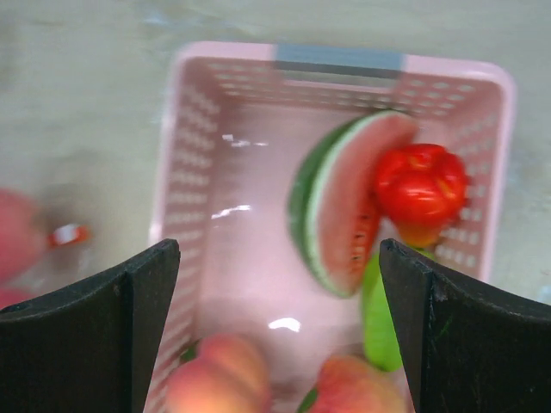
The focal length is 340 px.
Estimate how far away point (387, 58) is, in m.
0.20
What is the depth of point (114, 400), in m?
0.09
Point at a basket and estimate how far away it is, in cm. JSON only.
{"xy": [251, 107], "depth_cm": 29.2}
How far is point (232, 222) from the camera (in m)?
0.30
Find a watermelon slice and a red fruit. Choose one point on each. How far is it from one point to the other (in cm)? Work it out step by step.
Watermelon slice: at (333, 214), depth ≈ 23.5 cm
Red fruit: at (23, 244), depth ≈ 25.8 cm
Gap across the image ≈ 23.7 cm
Depth gap = 25.8 − 23.5 = 2.3 cm
Total distance = √(gap across the image² + depth gap²) = √(23.7² + 2.3²) = 23.8 cm
